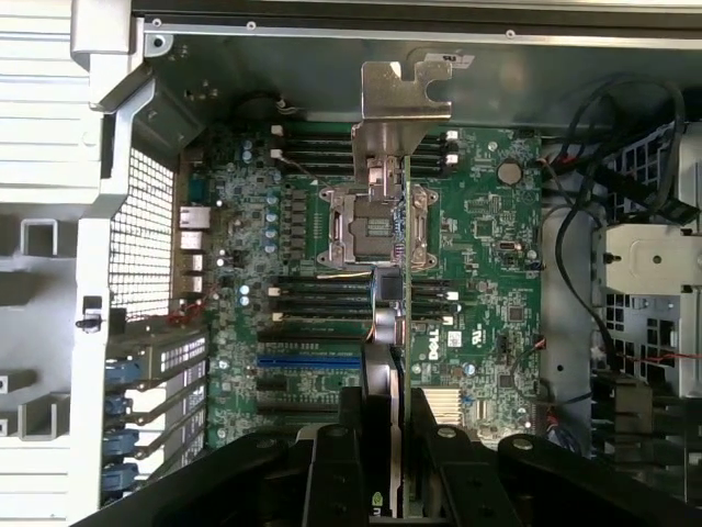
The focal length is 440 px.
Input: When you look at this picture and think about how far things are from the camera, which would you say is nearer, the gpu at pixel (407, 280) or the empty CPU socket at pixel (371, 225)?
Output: The gpu.
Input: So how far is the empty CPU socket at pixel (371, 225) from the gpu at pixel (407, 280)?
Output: About 8.6 inches.
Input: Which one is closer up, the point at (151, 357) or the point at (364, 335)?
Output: The point at (151, 357).
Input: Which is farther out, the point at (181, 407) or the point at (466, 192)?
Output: The point at (466, 192).
